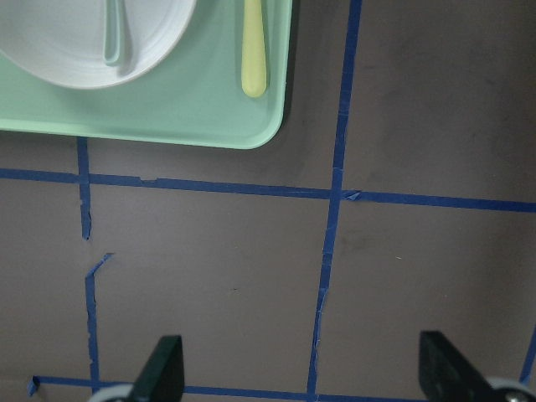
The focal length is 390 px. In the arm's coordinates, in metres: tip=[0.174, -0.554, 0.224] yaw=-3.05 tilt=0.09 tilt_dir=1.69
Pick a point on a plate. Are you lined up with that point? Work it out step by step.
Plate: at (53, 38)
Spot straight below the gripper: (282, 214)
Offset right in the picture ≈ -0.198 m
Offset up in the picture ≈ 0.166 m
Picture right, in the arm's axes = (cos(yaw), sin(yaw)) = (cos(-3.05), sin(-3.05)) = (-0.996, -0.091)
Picture up, in the arm's axes = (-sin(yaw), cos(yaw)) = (0.091, -0.996)
Move = offset right × picture right + offset up × picture up = -0.198 × (-0.996, -0.091) + 0.166 × (0.091, -0.996) = (0.212, -0.147) m
Goal = tip + move = (0.174, -0.554) + (0.212, -0.147) = (0.386, -0.701) m
Distance to move = √(0.212² + (-0.147)²) = 0.258 m
Lined up (within 0.02 m)? 0.258 ≥ 0.02, so no
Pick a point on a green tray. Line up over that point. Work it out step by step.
Green tray: at (190, 100)
Spot straight below the gripper: (282, 214)
Offset right in the picture ≈ -0.083 m
Offset up in the picture ≈ 0.111 m
Picture right, in the arm's axes = (cos(yaw), sin(yaw)) = (cos(-3.05), sin(-3.05)) = (-0.996, -0.091)
Picture up, in the arm's axes = (-sin(yaw), cos(yaw)) = (0.091, -0.996)
Move = offset right × picture right + offset up × picture up = -0.083 × (-0.996, -0.091) + 0.111 × (0.091, -0.996) = (0.093, -0.103) m
Goal = tip + move = (0.174, -0.554) + (0.093, -0.103) = (0.267, -0.657) m
Distance to move = √(0.093² + (-0.103)²) = 0.139 m
Lined up to begin with (within 0.02 m)? 0.139 ≥ 0.02, so no
